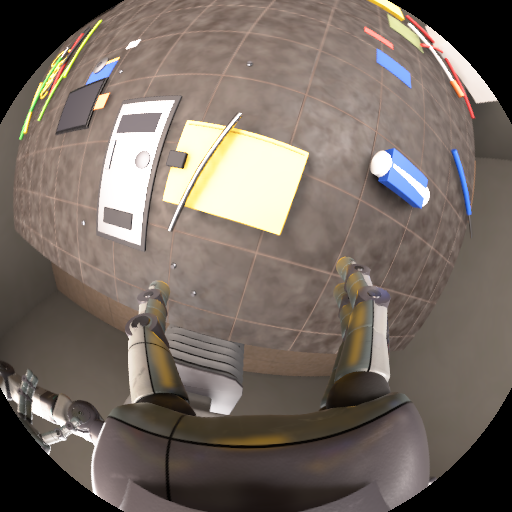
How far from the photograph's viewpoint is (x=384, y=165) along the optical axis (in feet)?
0.69

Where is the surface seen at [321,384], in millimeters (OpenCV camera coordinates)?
(780, 1531, 1566)

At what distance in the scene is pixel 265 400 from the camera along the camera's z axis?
1284 mm

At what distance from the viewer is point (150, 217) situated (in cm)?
28.6

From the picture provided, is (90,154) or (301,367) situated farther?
(301,367)

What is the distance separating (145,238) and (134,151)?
17.7cm

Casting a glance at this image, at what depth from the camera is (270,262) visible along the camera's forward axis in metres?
0.32

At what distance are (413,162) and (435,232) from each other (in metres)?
0.21

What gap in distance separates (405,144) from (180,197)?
19.08 inches

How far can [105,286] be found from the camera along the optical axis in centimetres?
34.0

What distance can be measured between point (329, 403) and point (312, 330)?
15.73 inches

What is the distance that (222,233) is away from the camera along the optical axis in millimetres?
300

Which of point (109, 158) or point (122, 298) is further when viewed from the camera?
point (122, 298)

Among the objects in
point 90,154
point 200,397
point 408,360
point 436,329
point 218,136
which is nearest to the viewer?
point 218,136

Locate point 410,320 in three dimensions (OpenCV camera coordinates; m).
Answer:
(0.540, 0.226, 0.405)

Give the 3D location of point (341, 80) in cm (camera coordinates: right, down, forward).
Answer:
(17.3, -35.5, 18.9)

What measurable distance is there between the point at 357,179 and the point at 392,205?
4.28 inches

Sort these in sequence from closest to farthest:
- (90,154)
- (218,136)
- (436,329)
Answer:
(218,136), (90,154), (436,329)

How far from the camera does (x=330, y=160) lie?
0.839 ft

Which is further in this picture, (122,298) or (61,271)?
(61,271)

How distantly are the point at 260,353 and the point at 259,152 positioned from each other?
5.426 ft

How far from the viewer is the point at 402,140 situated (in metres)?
0.23

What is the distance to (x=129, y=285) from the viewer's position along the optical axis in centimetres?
33.7
